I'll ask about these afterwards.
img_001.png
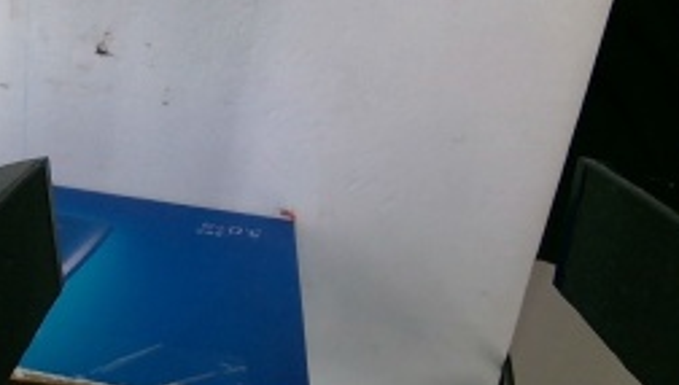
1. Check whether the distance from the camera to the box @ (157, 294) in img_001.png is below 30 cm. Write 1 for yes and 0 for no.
1
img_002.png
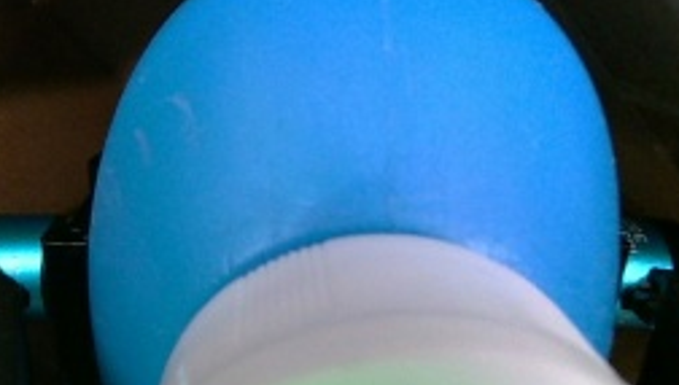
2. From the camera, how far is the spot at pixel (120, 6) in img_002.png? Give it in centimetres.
18.4 cm
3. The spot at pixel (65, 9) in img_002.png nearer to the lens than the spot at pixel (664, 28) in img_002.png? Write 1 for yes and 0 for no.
0
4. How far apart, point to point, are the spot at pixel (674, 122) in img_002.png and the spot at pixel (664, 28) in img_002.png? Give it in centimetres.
2.3 cm
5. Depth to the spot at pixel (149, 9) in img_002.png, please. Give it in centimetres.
18.7 cm
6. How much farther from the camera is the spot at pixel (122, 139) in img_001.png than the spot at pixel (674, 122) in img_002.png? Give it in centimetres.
21.9 cm
